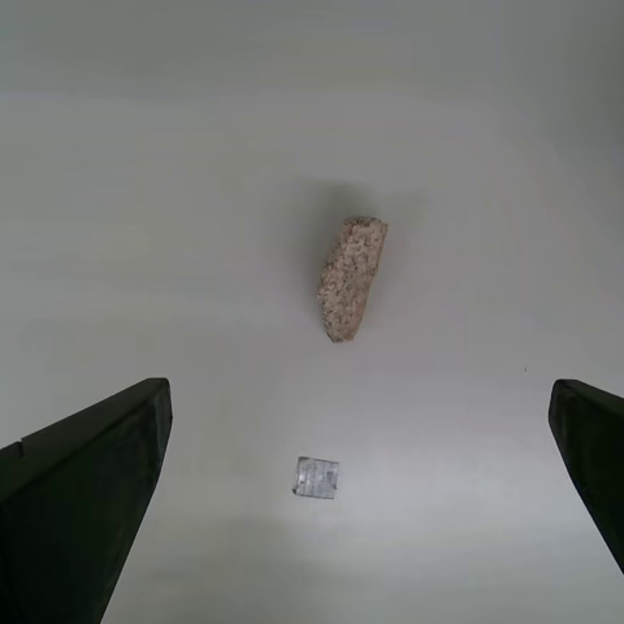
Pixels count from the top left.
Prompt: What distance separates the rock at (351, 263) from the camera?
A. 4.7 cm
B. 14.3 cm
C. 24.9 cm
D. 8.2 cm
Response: C

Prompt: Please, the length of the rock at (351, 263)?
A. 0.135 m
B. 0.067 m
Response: B

